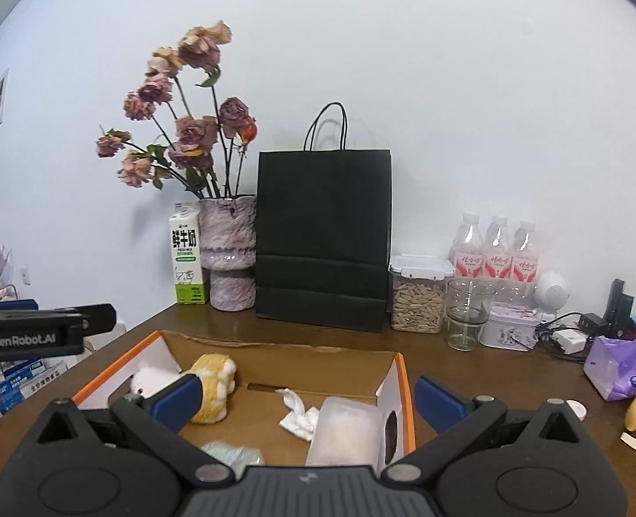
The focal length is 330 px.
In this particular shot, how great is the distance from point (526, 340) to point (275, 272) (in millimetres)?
496

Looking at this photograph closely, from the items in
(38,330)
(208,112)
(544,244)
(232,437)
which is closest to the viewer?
(38,330)

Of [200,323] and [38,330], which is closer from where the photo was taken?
[38,330]

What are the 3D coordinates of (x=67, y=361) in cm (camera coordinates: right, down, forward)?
(-119.4, 44.9, 115.5)

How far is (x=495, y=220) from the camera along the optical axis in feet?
1.892

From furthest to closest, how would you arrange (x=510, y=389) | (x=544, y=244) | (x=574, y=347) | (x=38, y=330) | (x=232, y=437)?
(x=544, y=244)
(x=574, y=347)
(x=510, y=389)
(x=232, y=437)
(x=38, y=330)

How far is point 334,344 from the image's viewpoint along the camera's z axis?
542 mm

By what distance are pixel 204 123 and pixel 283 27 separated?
342 millimetres

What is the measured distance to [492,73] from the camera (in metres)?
0.527

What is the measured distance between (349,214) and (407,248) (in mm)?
171

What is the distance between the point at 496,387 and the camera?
1.301 feet

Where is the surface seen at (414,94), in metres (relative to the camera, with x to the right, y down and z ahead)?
(0.196, -0.338, 0.586)

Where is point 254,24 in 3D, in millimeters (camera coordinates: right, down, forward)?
(-146, -574, 631)

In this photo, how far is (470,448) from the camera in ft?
0.202

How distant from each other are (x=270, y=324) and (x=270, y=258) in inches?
5.02

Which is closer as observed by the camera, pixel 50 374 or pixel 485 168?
pixel 485 168

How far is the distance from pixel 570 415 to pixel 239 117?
0.568m

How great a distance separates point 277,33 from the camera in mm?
625

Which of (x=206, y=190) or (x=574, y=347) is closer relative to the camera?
(x=574, y=347)

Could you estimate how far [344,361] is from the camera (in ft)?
1.250

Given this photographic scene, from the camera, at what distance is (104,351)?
480 millimetres

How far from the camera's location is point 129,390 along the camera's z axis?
0.321 metres

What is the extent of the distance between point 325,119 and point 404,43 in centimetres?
24.9
